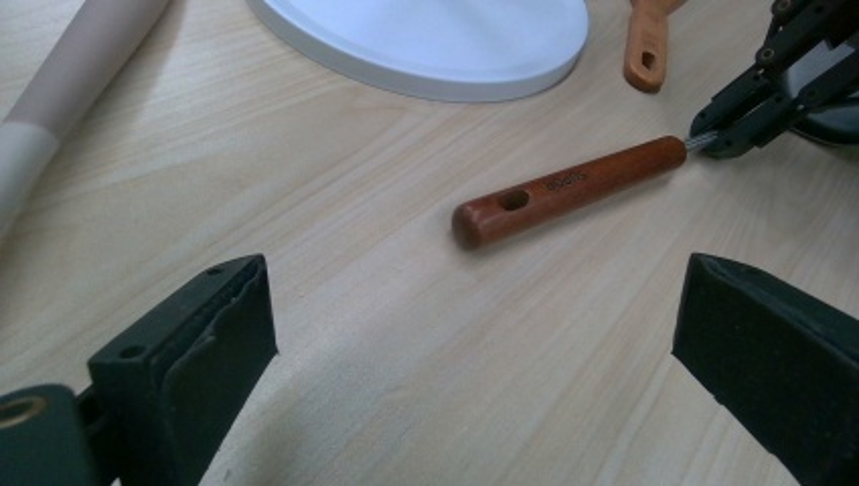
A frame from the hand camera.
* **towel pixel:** Towel not found
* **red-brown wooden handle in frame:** Yes
